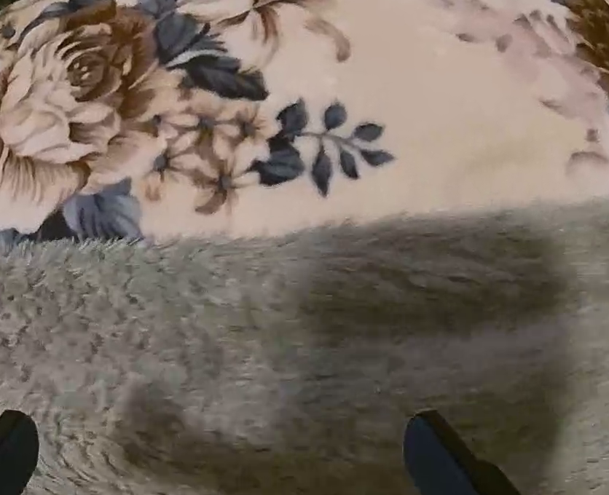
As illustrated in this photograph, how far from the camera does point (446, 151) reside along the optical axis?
0.235m

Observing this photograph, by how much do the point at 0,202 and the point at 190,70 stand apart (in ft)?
0.492

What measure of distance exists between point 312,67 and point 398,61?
5.4 centimetres

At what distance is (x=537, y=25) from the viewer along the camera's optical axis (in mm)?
268

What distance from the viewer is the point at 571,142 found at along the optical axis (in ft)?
0.768

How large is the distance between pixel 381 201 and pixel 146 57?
0.597ft

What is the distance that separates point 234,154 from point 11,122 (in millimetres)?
171

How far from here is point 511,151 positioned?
0.233 meters

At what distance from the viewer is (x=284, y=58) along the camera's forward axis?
26.1 centimetres

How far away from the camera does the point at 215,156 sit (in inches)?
9.44

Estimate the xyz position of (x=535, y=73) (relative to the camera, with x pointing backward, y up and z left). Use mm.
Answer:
(-252, 117, -159)

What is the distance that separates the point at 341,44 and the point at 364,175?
97 mm

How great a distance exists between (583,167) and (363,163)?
13.9 cm

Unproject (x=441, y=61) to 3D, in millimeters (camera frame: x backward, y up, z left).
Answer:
(-256, 118, -91)

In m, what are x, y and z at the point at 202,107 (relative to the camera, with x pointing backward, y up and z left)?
(-0.251, 0.085, 0.058)

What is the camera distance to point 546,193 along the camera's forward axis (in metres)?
0.224

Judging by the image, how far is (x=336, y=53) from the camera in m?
0.261

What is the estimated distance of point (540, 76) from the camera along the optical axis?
0.251 m
